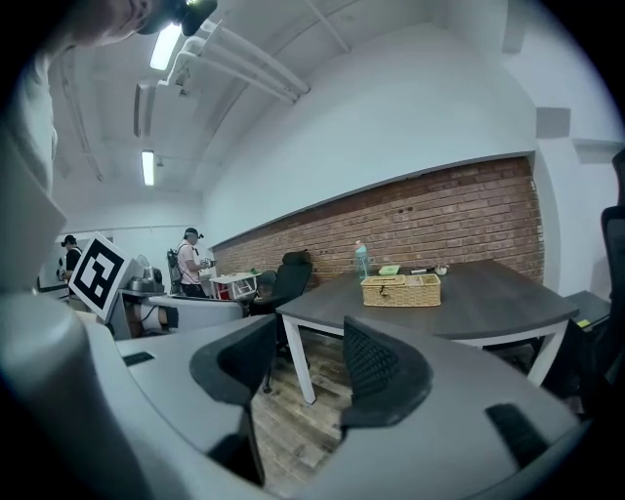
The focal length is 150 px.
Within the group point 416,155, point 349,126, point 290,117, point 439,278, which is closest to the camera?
point 439,278

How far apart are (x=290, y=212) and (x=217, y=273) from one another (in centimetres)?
351.4

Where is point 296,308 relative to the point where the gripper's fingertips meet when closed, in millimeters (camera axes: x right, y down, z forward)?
(-71, 260, 603)

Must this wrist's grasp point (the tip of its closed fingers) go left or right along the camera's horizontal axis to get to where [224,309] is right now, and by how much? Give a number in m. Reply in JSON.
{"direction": "left", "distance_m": 0.078}

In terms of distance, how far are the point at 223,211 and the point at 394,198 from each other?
3014mm

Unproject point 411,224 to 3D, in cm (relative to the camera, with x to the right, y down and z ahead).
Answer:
(75.5, -16.8, 98.7)

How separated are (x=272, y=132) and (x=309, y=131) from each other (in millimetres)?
666

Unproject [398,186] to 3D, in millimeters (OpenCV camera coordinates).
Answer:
(680, -471, 1009)

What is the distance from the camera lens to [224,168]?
2646 millimetres

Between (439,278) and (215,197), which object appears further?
(215,197)

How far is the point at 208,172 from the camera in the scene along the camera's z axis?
116.40 inches

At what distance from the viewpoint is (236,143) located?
2272 millimetres

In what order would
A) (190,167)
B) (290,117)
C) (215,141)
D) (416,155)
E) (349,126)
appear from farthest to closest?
1. (190,167)
2. (215,141)
3. (290,117)
4. (349,126)
5. (416,155)

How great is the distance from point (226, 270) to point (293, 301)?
3.15 m

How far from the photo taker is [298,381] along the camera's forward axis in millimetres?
944

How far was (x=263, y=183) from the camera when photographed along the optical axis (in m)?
1.81

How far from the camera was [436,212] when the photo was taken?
86.6 centimetres

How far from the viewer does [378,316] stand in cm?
48.9

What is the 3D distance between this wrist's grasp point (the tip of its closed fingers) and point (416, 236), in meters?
1.18

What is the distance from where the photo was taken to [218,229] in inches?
117.81

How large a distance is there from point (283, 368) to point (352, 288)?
1028mm

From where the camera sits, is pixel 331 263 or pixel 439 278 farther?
pixel 331 263

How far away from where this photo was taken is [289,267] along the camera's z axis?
1595 millimetres

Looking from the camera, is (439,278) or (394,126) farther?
(394,126)

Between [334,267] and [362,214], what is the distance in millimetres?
571

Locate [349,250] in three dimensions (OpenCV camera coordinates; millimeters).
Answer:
(342, 39, 1328)

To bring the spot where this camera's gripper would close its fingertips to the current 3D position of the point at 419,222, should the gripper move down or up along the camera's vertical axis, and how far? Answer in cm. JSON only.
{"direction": "up", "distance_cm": 23.2}
